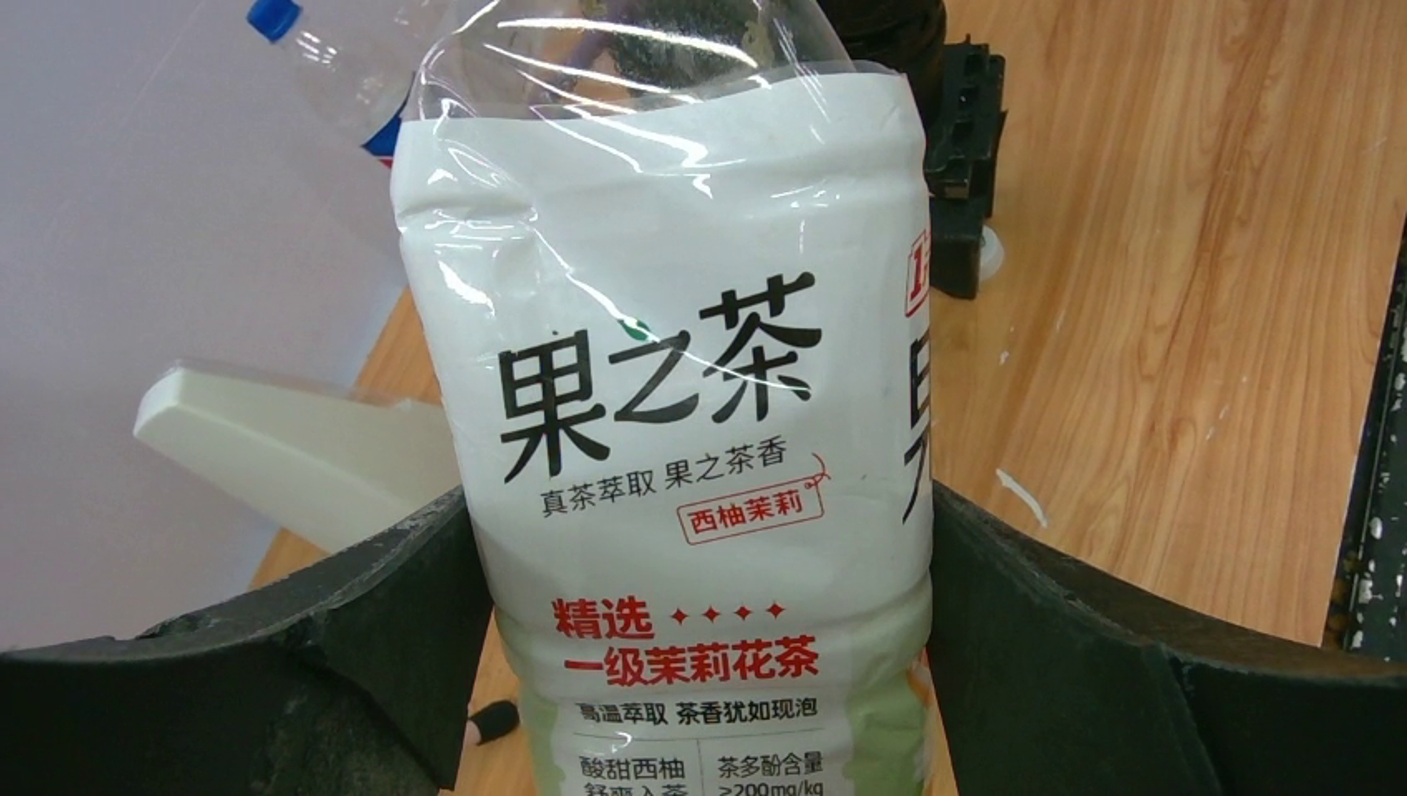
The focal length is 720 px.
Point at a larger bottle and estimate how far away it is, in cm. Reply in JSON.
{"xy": [661, 194], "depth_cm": 9.3}
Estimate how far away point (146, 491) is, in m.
0.578
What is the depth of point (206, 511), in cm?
61.2
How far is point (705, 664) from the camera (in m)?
0.112
